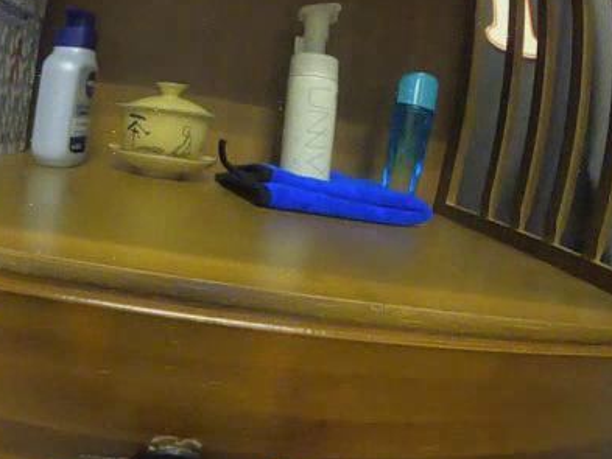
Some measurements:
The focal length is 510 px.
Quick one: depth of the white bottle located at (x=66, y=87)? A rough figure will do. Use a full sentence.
The estimated depth of the white bottle located at (x=66, y=87) from the camera is 321 mm.
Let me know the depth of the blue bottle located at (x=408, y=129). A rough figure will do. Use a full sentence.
The scene depth at the blue bottle located at (x=408, y=129) is 429 mm.
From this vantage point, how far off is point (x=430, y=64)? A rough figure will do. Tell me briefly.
The distance from the camera to point (x=430, y=64) is 518 mm.
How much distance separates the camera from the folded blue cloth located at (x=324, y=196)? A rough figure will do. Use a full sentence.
The scene depth at the folded blue cloth located at (x=324, y=196) is 349 mm.
